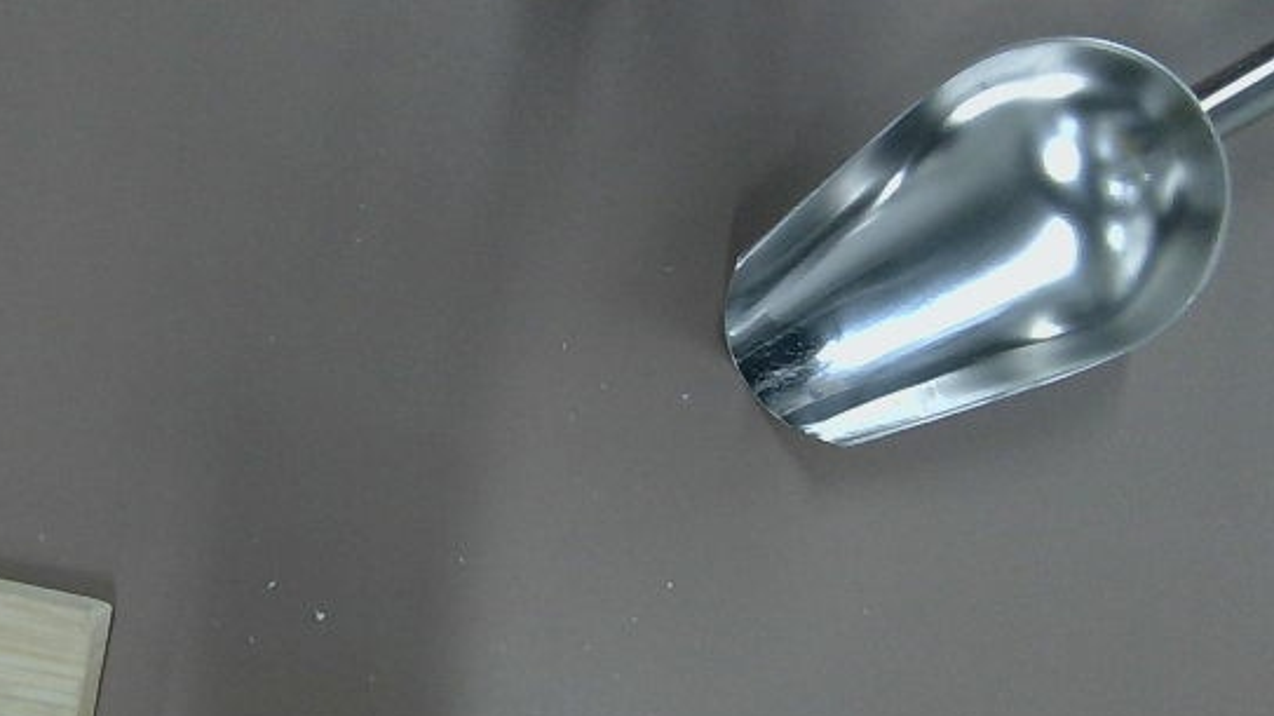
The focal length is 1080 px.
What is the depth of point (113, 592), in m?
0.371
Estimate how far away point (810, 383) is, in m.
0.347
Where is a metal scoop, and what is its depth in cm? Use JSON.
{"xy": [1028, 224], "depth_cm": 33.0}
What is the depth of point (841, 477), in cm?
36.3
